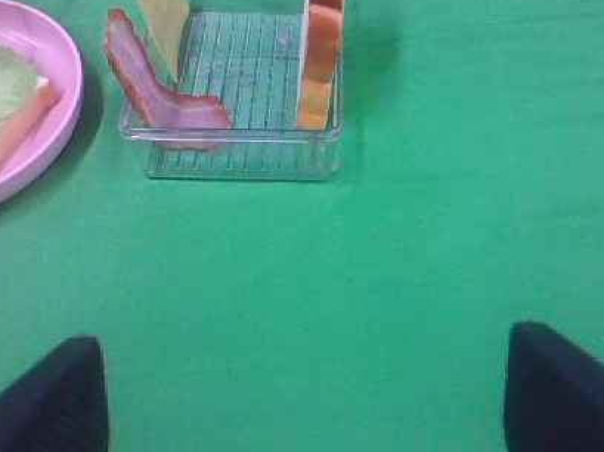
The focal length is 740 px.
**Which way is the bacon near (x=160, y=105), left or right of the gripper jaws?**
Left

**How far forward must the end effector still travel before its fingertips come level with the bacon near (x=160, y=105)? (in mm)**
Approximately 378 mm

